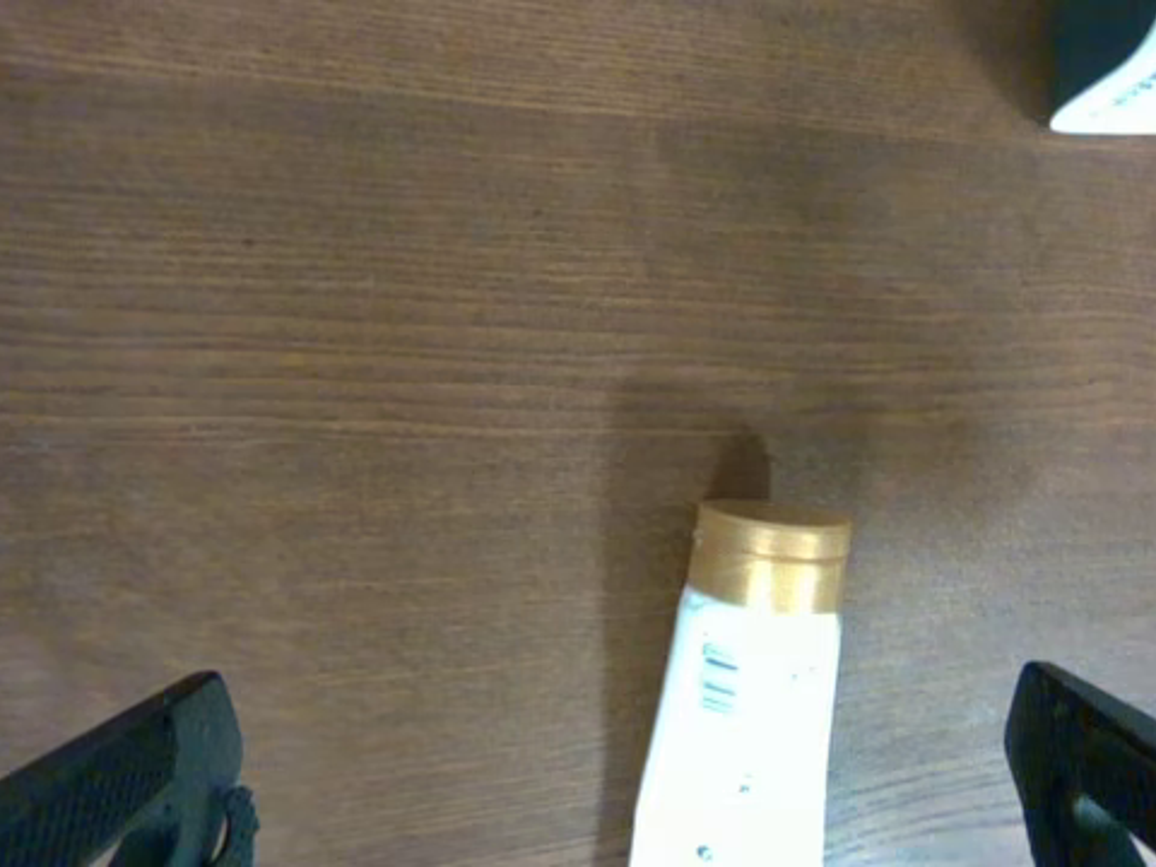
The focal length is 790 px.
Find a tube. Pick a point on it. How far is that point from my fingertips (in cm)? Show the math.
Where the fingertips would meet: at (621, 711), depth ≈ 9.5 cm
Tube: at (730, 798), depth ≈ 23.9 cm
Ahead = object depth - fingertip depth = 23.9 - 9.5 = 14.4 cm
Right of the fingertips ≈ 3.2 cm
Down from the fingertips ≈ 7.8 cm
Straight-line distance = √(ahead² + right² + down²) = √(14.4² + 3.2² + 7.8²) = 16.7 cm
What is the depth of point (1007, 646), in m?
0.304
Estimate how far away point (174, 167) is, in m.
0.224
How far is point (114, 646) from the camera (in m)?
0.226
